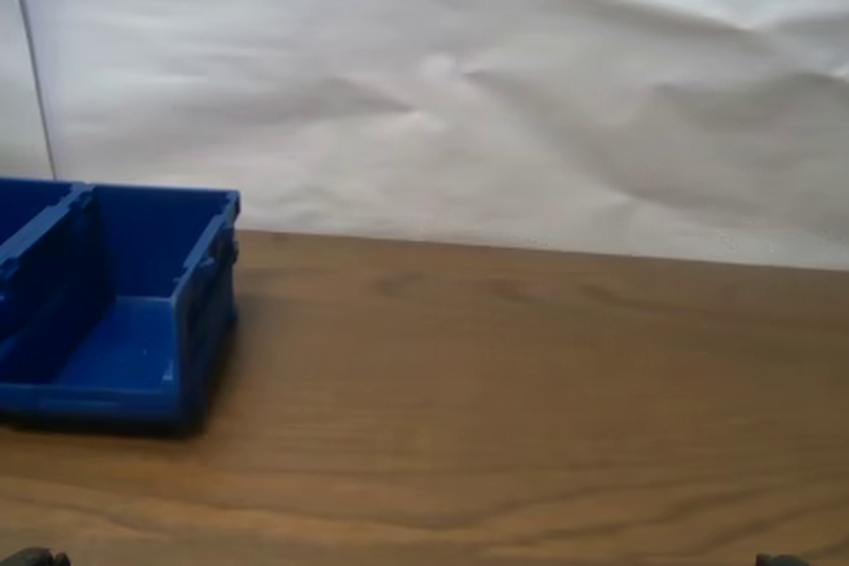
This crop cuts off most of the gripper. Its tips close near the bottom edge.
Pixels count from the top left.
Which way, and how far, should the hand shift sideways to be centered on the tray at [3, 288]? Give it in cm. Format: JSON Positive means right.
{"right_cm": -21.1}
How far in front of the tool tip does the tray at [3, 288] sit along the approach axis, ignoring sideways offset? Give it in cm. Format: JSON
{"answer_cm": 25.0}
